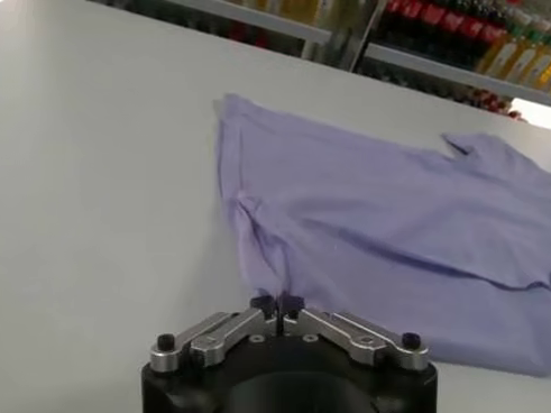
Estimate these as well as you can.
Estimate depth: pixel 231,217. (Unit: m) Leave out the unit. 0.299
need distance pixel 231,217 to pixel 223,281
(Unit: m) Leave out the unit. 0.063
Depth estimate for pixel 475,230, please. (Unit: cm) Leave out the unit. 38.3
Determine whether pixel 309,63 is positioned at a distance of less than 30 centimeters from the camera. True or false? false
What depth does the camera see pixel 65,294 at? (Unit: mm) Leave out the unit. 209
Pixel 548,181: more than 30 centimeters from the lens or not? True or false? true
